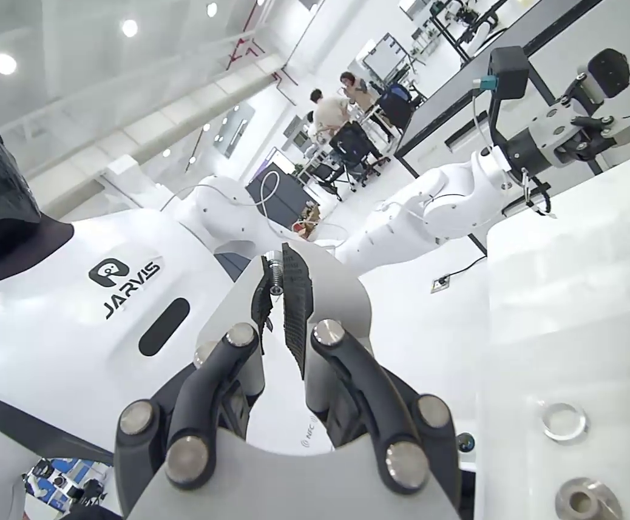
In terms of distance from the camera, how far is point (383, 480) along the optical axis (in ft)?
0.180

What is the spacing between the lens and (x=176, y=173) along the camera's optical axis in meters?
5.263

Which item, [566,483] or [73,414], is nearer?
[73,414]

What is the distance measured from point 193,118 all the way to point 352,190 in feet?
8.408

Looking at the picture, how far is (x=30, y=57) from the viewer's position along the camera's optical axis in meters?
2.514

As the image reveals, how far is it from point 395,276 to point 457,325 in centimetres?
88.2

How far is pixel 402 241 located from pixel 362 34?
190.07 inches

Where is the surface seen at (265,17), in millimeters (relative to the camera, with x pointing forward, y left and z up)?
(4559, 818, 3899)

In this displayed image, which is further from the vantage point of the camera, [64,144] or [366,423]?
[64,144]

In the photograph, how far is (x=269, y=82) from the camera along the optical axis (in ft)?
16.201

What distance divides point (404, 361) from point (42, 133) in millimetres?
4439

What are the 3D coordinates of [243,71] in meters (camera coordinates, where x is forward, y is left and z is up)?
(4.678, 1.211, 3.082)

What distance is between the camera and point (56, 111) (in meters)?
3.082

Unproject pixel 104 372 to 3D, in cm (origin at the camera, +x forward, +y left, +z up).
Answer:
(24.7, 19.1, -10.2)

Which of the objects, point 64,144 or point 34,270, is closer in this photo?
point 34,270

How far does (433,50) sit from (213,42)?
3086mm

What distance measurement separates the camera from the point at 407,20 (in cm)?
374.3

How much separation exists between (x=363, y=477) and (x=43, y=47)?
4.225m

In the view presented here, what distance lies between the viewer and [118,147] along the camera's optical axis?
12.181 feet

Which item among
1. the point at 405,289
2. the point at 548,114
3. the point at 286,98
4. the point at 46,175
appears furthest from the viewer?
the point at 286,98

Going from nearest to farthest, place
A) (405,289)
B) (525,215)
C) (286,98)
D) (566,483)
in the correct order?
(566,483), (525,215), (405,289), (286,98)

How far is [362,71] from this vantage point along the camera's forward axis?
3952mm

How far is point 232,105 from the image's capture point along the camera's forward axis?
465.0 cm
